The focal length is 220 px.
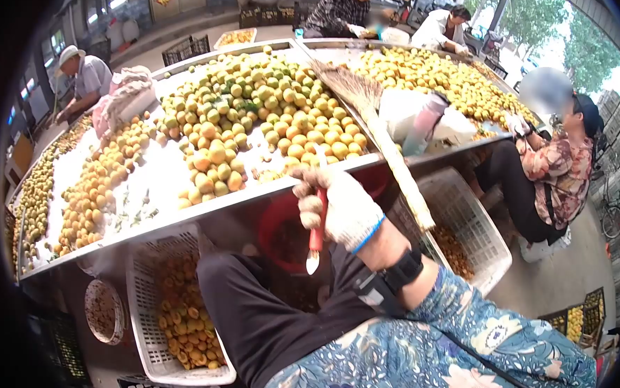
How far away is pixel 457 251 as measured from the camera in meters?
0.84

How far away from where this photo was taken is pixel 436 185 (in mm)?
854

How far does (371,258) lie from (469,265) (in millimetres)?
927

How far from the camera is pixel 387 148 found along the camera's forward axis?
55.9 cm

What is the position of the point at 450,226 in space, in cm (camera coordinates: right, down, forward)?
(69.4, 16.7, 90.9)

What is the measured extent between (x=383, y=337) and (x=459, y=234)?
89.4cm

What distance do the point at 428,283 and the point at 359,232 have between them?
116 mm

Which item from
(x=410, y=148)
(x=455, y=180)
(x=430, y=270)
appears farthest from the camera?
(x=455, y=180)

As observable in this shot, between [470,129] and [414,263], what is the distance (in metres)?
0.57

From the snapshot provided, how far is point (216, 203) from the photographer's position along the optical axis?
0.51 meters

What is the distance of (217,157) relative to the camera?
551 millimetres

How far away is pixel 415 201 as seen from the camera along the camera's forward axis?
0.47 m

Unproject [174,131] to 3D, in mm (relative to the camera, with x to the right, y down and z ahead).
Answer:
(-494, -219, 651)

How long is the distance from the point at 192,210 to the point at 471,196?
3.349ft

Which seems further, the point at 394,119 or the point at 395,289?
the point at 394,119

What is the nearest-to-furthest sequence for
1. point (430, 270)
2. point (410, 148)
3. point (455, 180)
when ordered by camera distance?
point (430, 270) < point (410, 148) < point (455, 180)

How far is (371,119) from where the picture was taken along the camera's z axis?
62.6 cm

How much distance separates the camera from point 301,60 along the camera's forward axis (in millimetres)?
873

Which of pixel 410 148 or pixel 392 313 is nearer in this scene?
pixel 392 313

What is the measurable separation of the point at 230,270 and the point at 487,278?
3.013 feet

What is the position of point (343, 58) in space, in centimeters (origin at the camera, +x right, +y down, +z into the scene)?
(16.3, -73.6, 100.9)

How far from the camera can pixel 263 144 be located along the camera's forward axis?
643 millimetres
